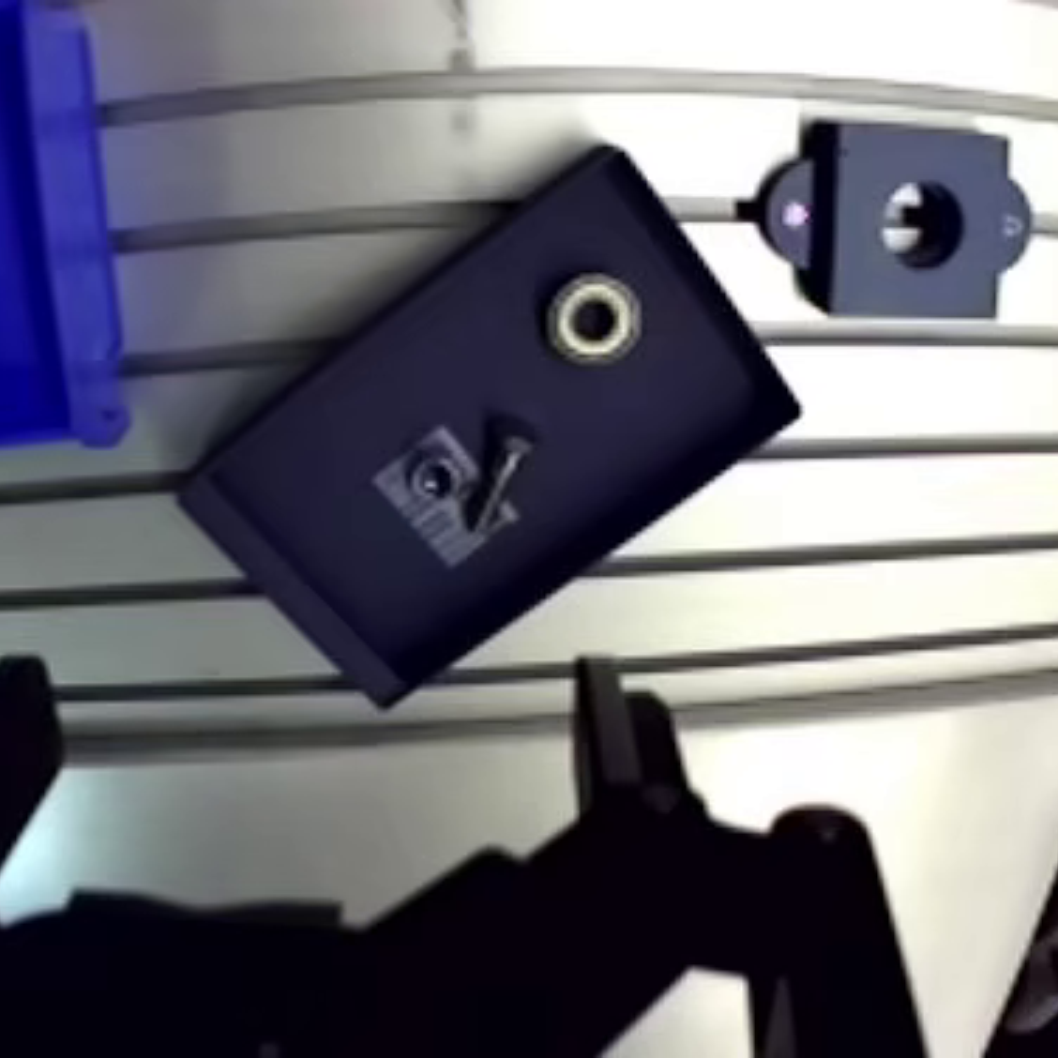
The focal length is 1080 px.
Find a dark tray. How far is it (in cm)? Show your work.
Pixel: (398, 586)
Edge pixels: (273, 599), (708, 273)
Apparent span = sqrt((708 - 273)^2 + (599 - 273)^2) = 544 px
Physical span ≈ 20.9 cm
Distance from the camera = focal length * physical span / apparent span = 1080 * 20.9 / 544 = 41.5 cm
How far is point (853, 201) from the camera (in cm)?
36.8
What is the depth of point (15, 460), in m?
0.414
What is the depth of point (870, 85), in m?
0.379
